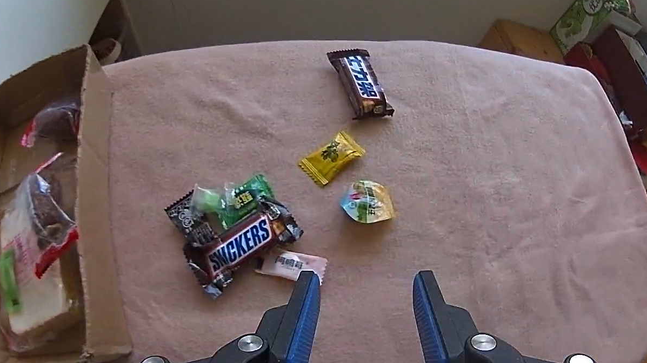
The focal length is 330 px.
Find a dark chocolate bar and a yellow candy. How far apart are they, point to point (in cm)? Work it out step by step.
Dark chocolate bar: at (362, 85), depth ≈ 27.9 cm
Yellow candy: at (331, 156), depth ≈ 26.2 cm
Difference in the image plane ≈ 7.0 cm
Depth difference = 27.9 - 26.2 = 1.7 cm
Distance = √(difference in the image plane² + depth difference²) = √(7.0² + 1.7²) = 7.2 cm
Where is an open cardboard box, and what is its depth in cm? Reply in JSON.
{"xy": [98, 225], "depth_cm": 18.1}
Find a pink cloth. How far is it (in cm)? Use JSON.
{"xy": [508, 171], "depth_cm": 30.4}
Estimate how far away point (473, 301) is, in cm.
25.1
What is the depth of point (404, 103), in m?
0.306
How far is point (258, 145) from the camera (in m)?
0.260
